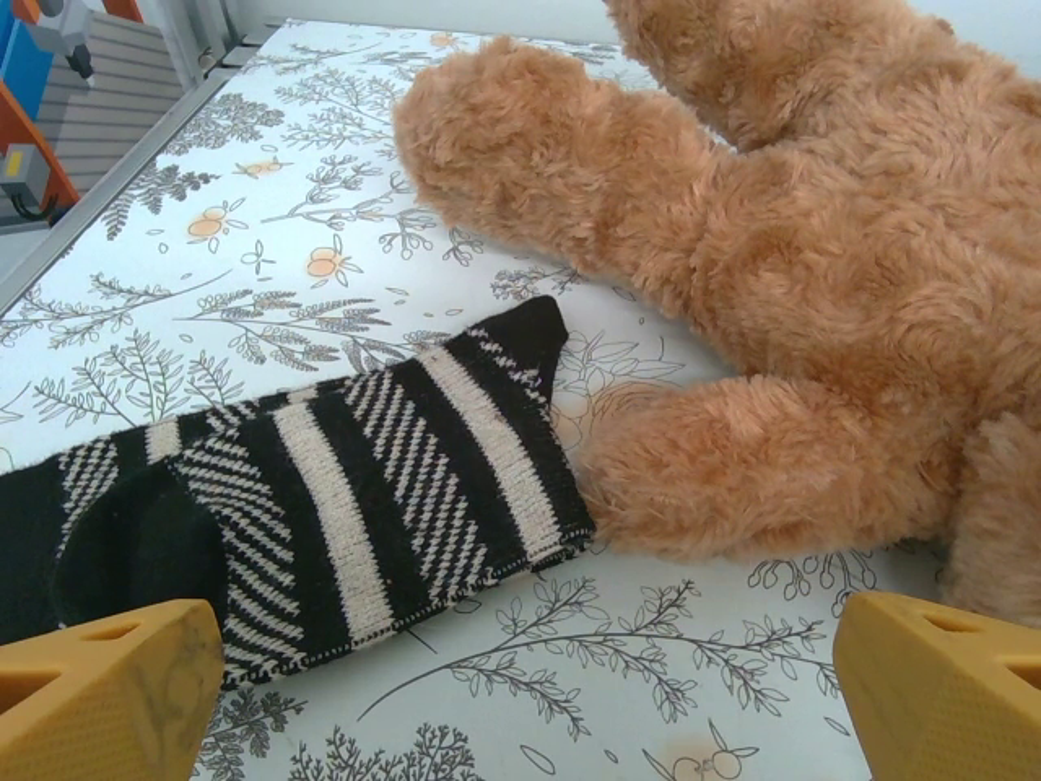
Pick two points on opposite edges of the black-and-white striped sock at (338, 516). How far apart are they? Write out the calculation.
Physical span ≈ 12.4 cm
Endpoints: (68, 623), (552, 432)
Apparent span = √((552 − 68)² + (623 − 432)²) = 520 px
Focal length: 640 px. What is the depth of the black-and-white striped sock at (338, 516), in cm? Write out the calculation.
Depth = focal length × physical span ÷ apparent span = 640 × 12.4 ÷ 520 = 15.3 cm
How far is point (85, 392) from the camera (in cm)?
20.8
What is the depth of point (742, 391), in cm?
15.8
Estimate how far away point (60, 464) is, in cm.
18.7
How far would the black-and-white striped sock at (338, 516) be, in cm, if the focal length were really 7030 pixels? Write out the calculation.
Depth = focal length × physical span ÷ apparent span = 7030 × 12.4 ÷ 520 = 167.6 cm
